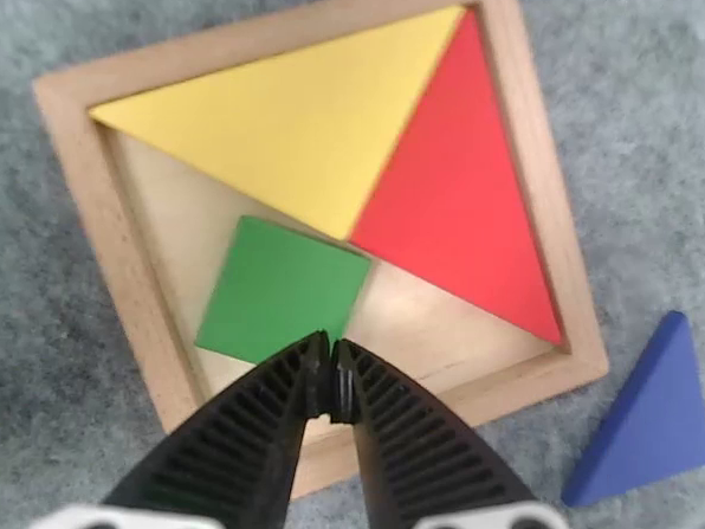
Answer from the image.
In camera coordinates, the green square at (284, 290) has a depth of 0.138 meters.
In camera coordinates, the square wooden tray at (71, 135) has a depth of 0.130 meters.
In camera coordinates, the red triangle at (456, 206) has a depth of 0.144 meters.
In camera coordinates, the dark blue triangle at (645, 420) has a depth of 0.157 meters.
